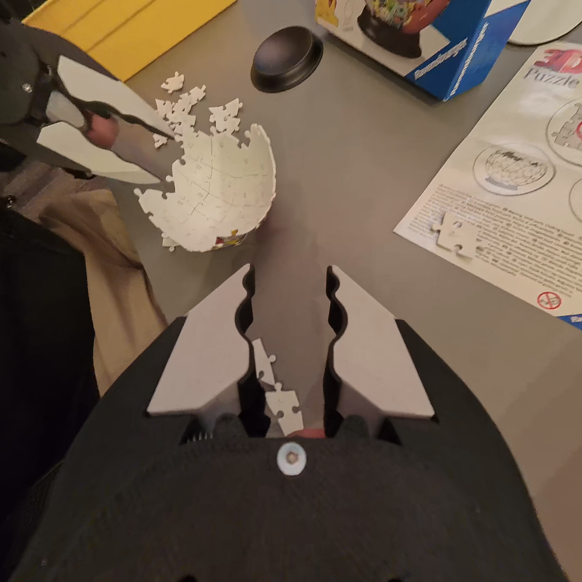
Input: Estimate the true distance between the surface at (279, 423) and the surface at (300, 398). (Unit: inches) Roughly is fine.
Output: 1 in
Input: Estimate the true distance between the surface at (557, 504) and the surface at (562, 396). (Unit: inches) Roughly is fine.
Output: 2 in
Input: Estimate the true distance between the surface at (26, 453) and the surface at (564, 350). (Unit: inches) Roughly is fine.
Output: 15 in
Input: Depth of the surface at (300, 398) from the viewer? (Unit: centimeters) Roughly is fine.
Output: 19 cm
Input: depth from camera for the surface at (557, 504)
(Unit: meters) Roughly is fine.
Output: 0.14 m
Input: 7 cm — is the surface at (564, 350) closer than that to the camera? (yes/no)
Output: no
